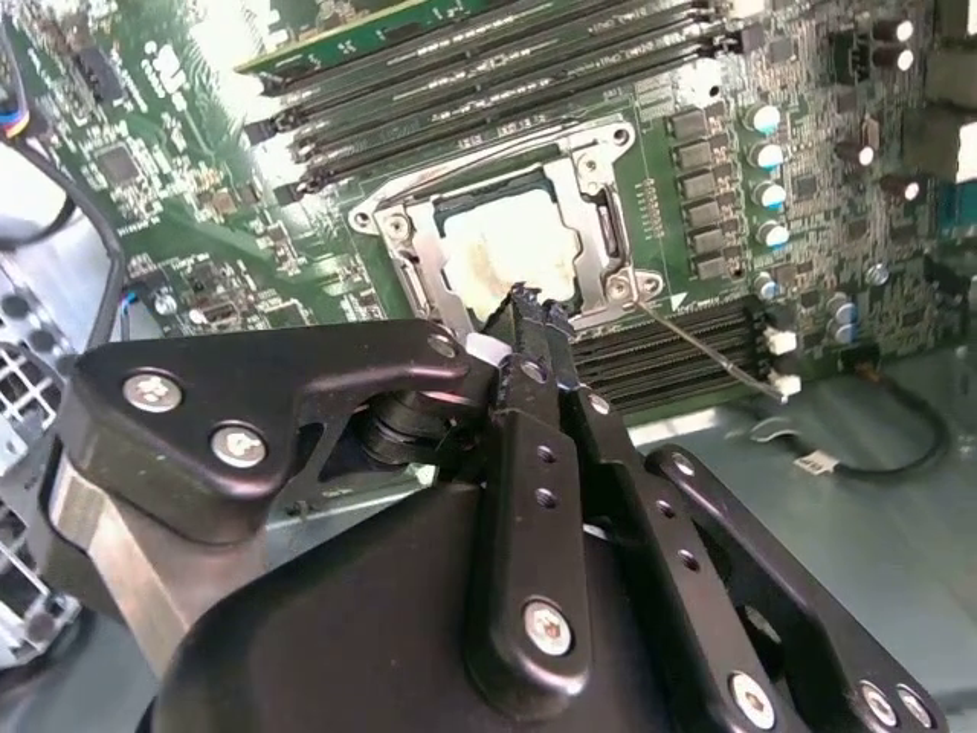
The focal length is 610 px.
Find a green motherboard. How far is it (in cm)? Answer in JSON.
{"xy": [246, 133], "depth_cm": 19.9}
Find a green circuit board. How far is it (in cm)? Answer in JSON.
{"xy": [238, 258], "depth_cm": 22.6}
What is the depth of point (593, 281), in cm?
21.9
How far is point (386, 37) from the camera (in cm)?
17.5
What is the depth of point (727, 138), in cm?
20.0
